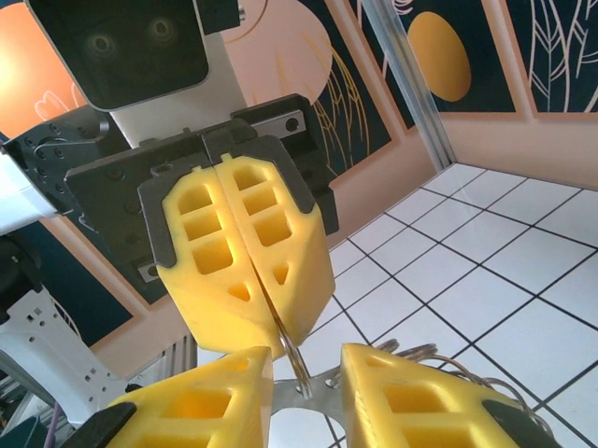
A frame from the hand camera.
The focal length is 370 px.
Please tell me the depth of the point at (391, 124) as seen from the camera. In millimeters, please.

Roughly 834 mm from the viewpoint.

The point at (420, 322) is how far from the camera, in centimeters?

Approximately 51.4 cm.

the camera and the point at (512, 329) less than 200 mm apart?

Nope

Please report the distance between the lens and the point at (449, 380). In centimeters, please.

Roughly 7.0 cm from the viewpoint.

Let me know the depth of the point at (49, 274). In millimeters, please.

I'd say 734 mm.

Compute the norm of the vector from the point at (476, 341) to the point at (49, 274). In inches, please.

That's roughly 30.5 in.

